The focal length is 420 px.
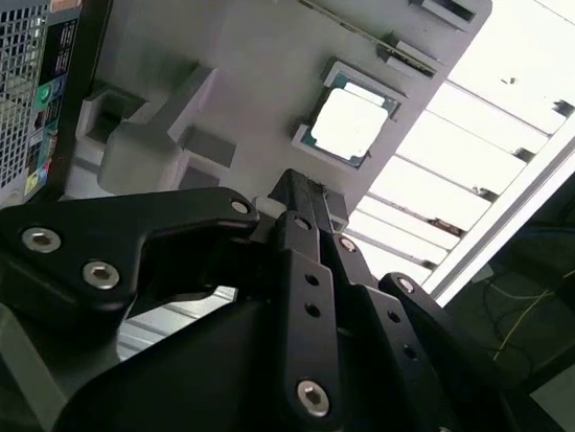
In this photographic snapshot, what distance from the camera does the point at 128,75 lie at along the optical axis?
28.2 centimetres

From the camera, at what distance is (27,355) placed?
6.5 centimetres

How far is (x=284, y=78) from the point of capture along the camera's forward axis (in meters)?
0.284

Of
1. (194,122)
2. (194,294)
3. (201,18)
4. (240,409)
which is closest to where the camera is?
(240,409)

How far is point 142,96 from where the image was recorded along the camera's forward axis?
0.951 ft

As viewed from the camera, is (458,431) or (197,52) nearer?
(458,431)

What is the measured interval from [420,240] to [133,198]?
1.020 ft

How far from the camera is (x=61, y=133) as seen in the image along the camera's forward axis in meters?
0.293

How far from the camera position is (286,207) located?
0.457 feet

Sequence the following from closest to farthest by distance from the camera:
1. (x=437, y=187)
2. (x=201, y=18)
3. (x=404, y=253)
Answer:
(x=201, y=18) < (x=437, y=187) < (x=404, y=253)

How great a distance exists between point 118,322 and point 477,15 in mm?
259

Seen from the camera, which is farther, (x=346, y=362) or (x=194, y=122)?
(x=194, y=122)

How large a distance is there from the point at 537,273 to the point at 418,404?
156.7cm

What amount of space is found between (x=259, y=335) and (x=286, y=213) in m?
0.052

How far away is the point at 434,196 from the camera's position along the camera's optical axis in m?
0.341

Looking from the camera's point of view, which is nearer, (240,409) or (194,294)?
(240,409)

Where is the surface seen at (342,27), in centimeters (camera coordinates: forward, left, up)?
(26.7, -3.5, 12.1)

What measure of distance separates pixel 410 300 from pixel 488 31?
0.241 metres

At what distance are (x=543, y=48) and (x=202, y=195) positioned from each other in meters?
0.281

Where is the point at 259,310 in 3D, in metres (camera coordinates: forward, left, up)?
(0.087, 0.006, -0.020)

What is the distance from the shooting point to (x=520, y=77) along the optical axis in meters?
0.292

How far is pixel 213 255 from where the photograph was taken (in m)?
0.109

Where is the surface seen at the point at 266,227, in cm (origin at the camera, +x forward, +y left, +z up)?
(12.1, 0.6, -0.3)
